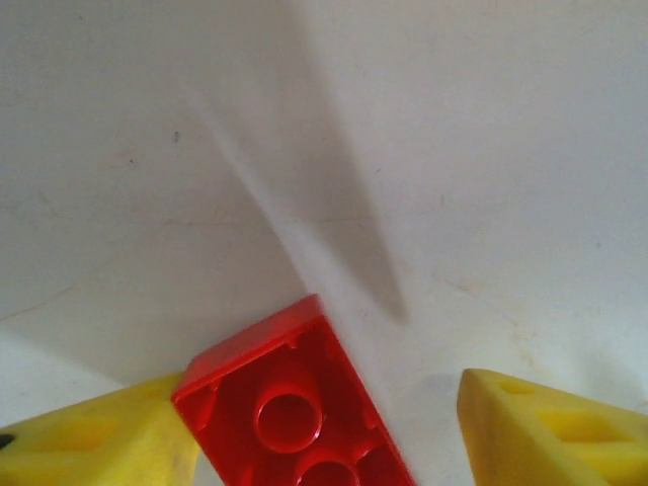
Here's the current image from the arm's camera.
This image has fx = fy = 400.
Estimate the distance between the camera and pixel (485, 214). (Unit: centimetres) Return JSON.
=> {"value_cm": 9.6}
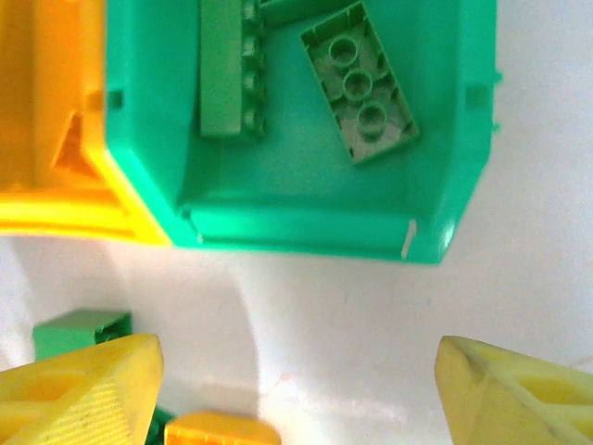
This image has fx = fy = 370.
Estimate the distance between the camera and pixel (121, 181). (Unit: centimetres) Return JSON.
=> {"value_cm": 13.6}
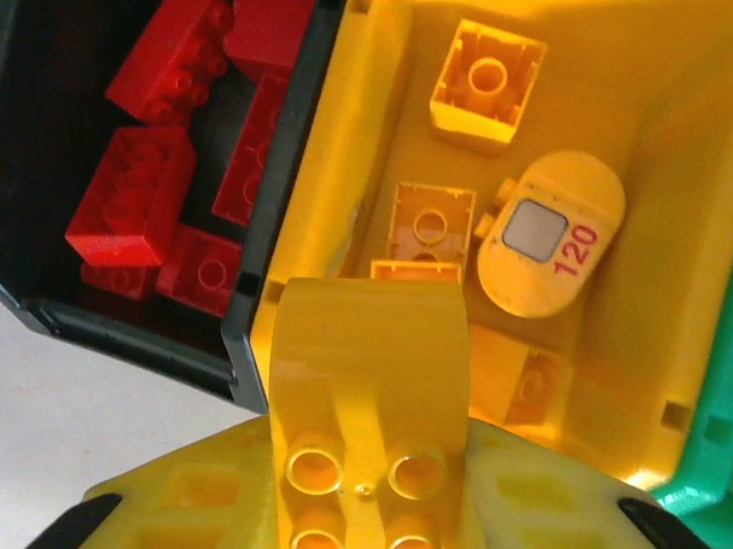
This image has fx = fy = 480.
Estimate the distance between the camera and pixel (345, 210). (Unit: centimetres) Return JSON.
=> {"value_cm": 16.2}
